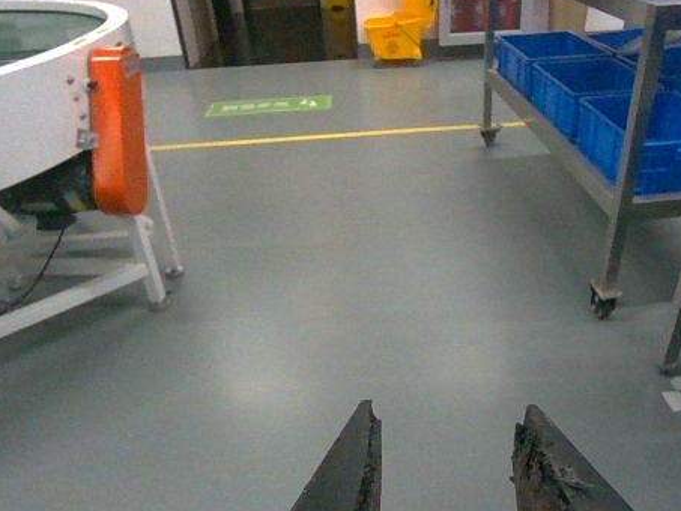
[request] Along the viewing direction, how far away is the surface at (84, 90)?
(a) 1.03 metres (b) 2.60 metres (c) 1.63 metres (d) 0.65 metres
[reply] c
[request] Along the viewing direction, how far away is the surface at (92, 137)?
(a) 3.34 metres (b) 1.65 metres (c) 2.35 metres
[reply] b
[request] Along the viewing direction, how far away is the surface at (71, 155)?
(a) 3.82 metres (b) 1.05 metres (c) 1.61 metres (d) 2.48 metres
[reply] c
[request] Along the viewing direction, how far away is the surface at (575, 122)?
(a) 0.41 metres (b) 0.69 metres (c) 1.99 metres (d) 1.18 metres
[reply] c
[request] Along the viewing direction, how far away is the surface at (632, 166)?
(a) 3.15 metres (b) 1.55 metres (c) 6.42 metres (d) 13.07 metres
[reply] b
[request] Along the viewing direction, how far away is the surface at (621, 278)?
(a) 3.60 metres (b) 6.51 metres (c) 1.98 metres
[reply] c
